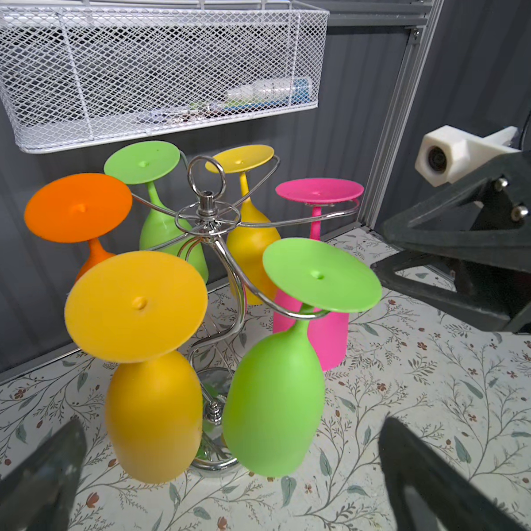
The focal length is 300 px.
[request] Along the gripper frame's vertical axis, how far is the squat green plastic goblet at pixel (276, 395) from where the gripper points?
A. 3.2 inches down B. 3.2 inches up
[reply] A
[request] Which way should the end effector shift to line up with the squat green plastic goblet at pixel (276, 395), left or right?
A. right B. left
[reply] A
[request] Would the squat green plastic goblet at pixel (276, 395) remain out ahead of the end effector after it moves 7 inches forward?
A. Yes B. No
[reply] B
